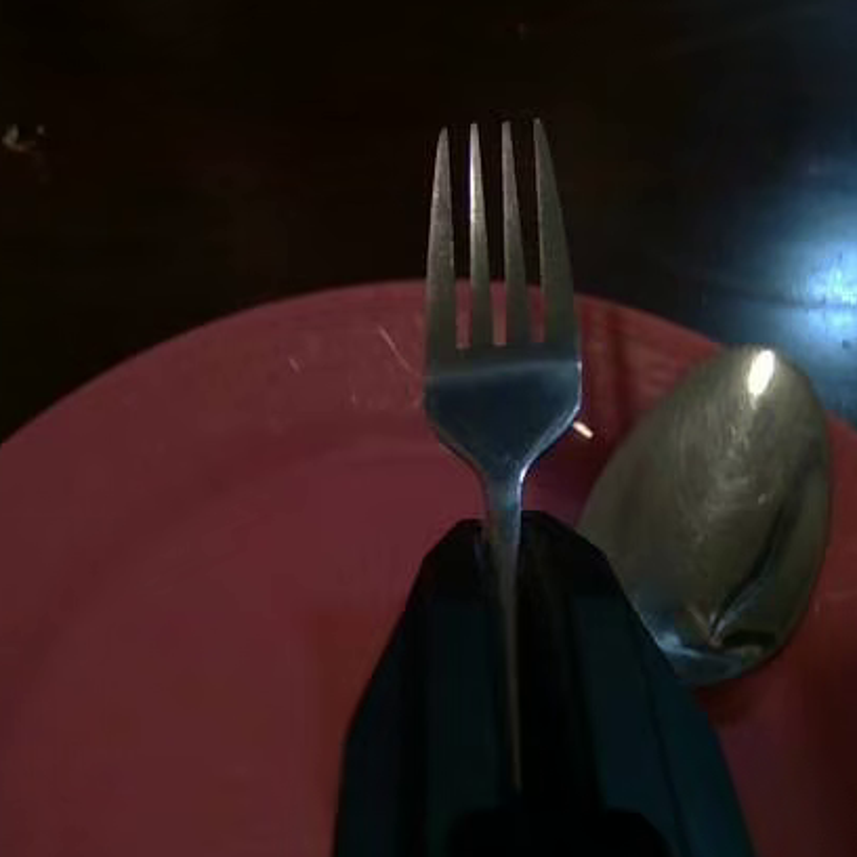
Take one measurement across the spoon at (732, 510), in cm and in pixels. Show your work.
Actual size ≈ 3.9 cm
Edge pixels: (657, 401), (804, 616)
Size in pixels = √((804 - 657)² + (616 - 401)²) = 260 px
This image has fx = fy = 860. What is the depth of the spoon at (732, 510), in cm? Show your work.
Distance = focal length × actual size / size in pixels = 860 × 3.9 / 260 = 12.9 cm
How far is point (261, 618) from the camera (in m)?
0.15
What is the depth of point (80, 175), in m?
0.22
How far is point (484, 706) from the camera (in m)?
0.07
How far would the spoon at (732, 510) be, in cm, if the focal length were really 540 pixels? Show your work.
Distance = focal length × actual size / size in pixels = 540 × 3.9 / 260 = 8.1 cm
